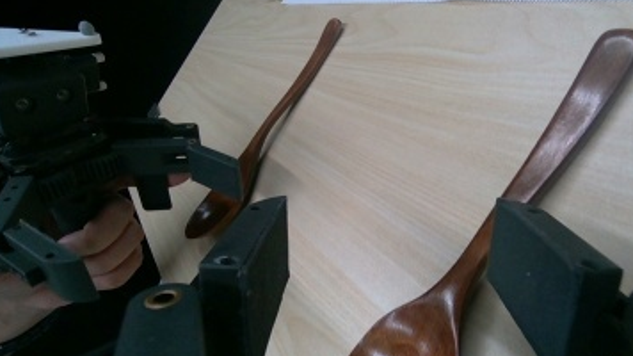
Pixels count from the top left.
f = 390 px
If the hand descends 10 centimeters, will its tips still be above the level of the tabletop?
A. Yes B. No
B. No

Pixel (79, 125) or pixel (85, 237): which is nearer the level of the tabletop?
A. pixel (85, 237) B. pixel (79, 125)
A. pixel (85, 237)

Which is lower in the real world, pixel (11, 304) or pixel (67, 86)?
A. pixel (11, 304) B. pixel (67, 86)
A. pixel (11, 304)

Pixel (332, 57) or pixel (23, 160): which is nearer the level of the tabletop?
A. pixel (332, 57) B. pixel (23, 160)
A. pixel (332, 57)

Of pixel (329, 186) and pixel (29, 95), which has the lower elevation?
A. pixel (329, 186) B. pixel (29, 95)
A. pixel (329, 186)

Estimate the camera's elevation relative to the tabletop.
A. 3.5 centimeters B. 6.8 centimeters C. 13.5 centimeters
C. 13.5 centimeters

